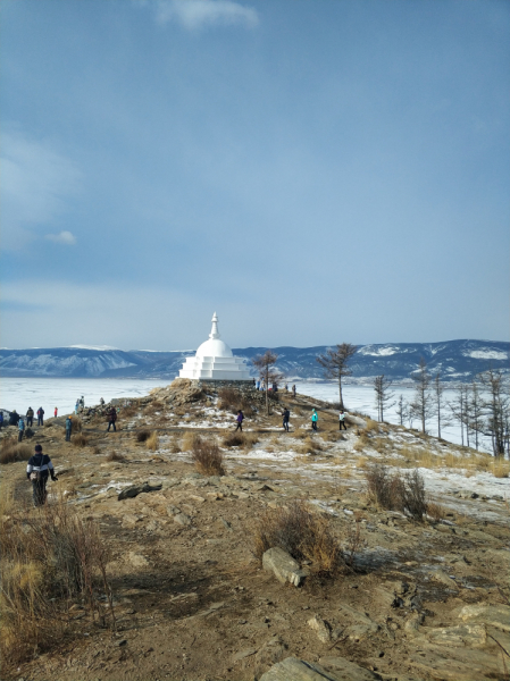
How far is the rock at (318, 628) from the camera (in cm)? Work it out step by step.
Endpoints: (312, 616), (330, 641)
Actual size: about 27.9 cm
Size in the image = sqrt((330 - 312)^2 + (641 - 616)^2) = 31 px
Focal length: about 410 px
Depth = focal length * actual size / size in the image = 410 * 27.9 / 31 = 369.0 cm
